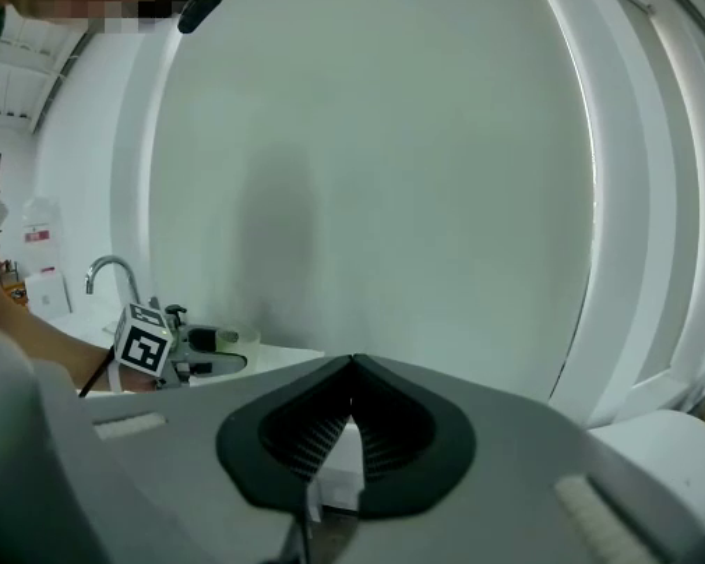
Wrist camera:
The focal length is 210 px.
what is distance of the spot at pixel x=490, y=245 to the camera
Report lengths in centimeters. Number only.
44.0
Could you check which is nearer to the camera, the spot at pixel x=480, y=115 or the spot at pixel x=532, y=292?
spot at pixel x=480, y=115
Range to the spot at pixel x=289, y=263, in centimeters? Number only.
52.8
What is the distance between the spot at pixel x=532, y=292 and the spot at pixel x=367, y=74, measured point to point, in centimeters? Number only.
70.1
What's the z-distance of the spot at pixel x=323, y=342 from the camera, in centimeters? Number only.
56.2
Quick check: how far is the spot at pixel x=289, y=263 from the spot at pixel x=480, y=115, in centimeters? Number only.
61.1
What's the depth of the spot at pixel x=441, y=95 in this frame, in centimeters? Number only.
37.2
